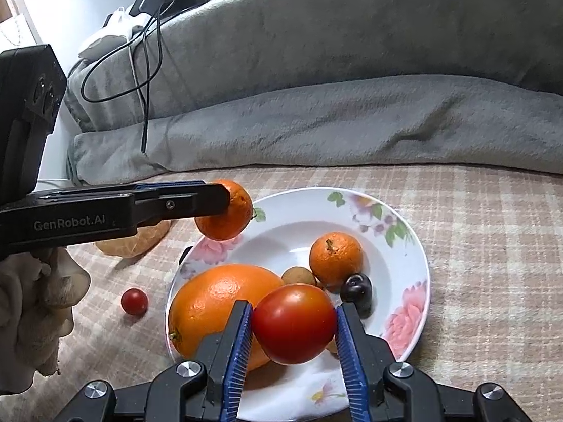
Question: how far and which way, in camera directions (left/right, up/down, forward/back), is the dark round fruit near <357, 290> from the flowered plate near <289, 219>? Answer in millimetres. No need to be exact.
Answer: 41 right, 45 down, 68 back

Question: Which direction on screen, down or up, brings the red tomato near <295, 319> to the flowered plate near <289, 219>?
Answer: up

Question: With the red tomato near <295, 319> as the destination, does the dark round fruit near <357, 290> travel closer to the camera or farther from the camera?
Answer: closer

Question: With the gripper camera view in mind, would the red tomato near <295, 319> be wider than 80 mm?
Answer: No

